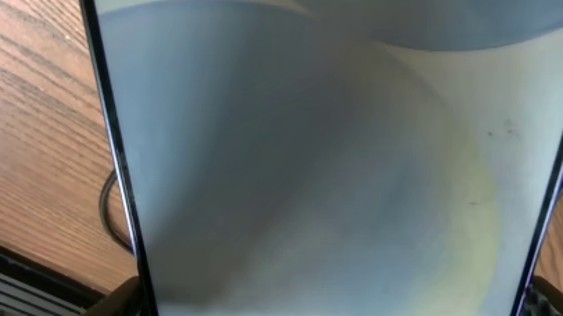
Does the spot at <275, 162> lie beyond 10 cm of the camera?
nope
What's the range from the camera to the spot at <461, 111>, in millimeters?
Looks like 67 mm.
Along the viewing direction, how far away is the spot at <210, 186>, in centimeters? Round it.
8 cm or so.
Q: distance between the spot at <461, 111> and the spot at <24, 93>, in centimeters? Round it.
24 cm
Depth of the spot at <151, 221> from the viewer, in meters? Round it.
That's 0.08 m.
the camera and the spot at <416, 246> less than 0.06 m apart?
nope
